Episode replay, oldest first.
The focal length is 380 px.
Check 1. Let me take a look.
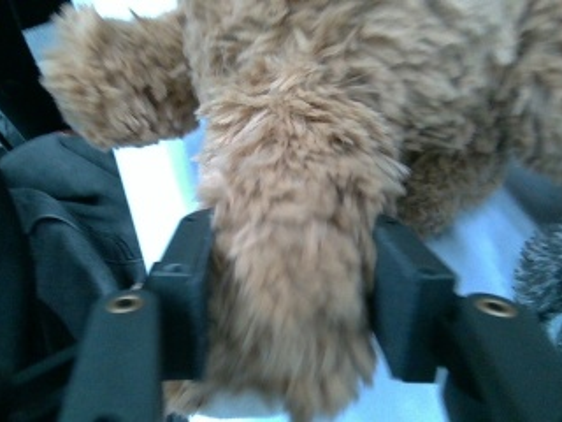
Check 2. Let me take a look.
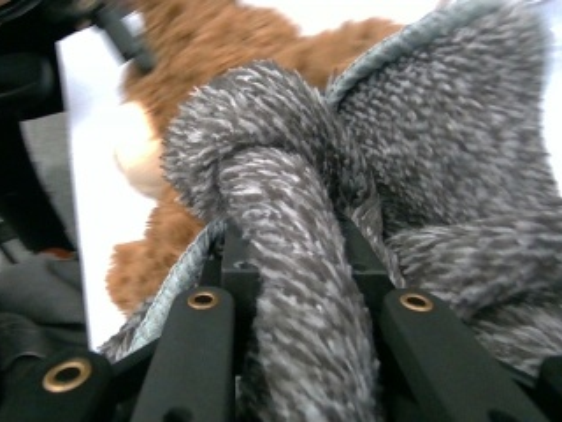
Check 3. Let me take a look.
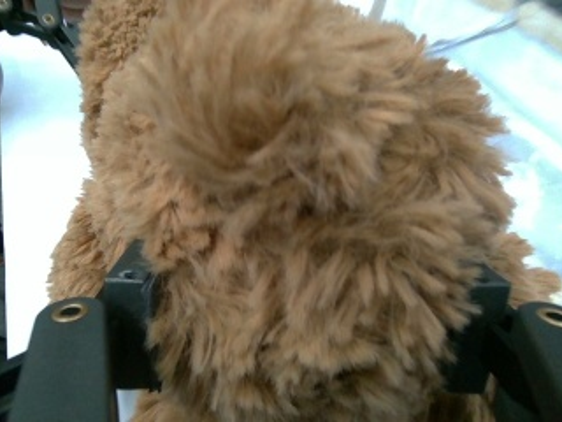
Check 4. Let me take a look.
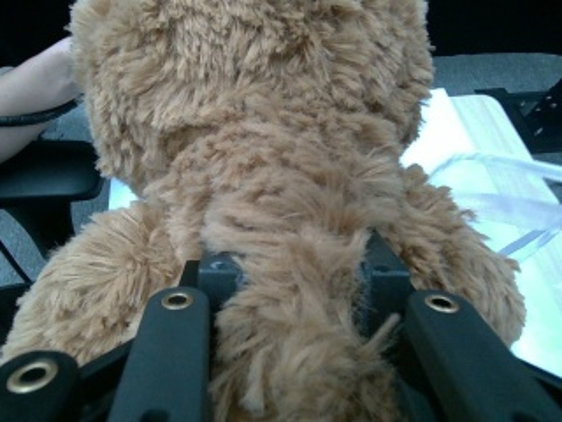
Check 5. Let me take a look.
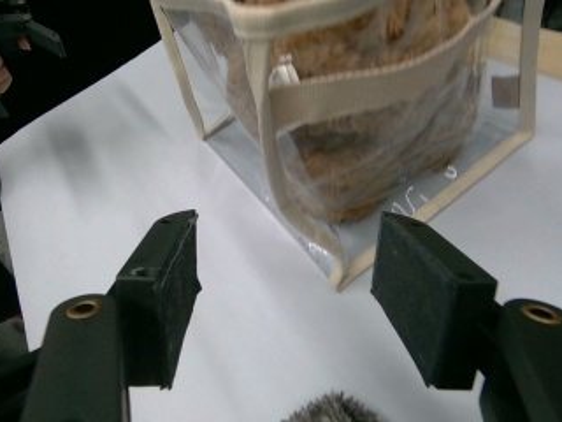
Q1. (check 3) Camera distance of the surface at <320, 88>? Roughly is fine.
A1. 68mm

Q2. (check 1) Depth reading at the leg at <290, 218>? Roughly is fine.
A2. 83mm

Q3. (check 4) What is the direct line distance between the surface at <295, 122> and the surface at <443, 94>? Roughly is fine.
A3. 595mm

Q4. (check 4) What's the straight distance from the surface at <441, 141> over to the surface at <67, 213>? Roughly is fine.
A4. 561mm

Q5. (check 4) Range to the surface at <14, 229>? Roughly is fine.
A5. 1162mm

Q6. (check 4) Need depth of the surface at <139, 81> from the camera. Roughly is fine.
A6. 93mm

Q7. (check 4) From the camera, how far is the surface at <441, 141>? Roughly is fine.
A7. 562mm

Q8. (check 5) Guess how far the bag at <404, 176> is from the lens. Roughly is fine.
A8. 302mm

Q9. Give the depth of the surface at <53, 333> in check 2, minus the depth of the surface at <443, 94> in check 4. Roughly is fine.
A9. -280mm

